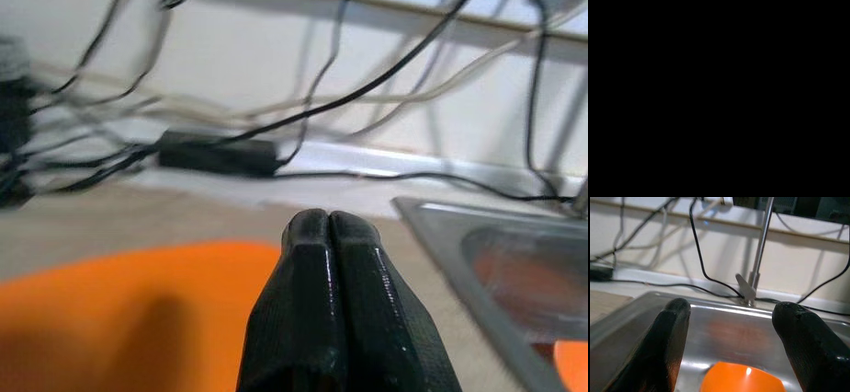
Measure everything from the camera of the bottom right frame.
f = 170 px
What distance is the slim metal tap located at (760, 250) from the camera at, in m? 0.390 m
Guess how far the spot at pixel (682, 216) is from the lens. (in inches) 16.8 in
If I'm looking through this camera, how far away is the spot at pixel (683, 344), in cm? 8.7 cm
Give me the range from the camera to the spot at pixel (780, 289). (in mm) 492 mm
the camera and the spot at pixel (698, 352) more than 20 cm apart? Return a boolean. true
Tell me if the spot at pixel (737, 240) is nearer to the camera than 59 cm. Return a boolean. true
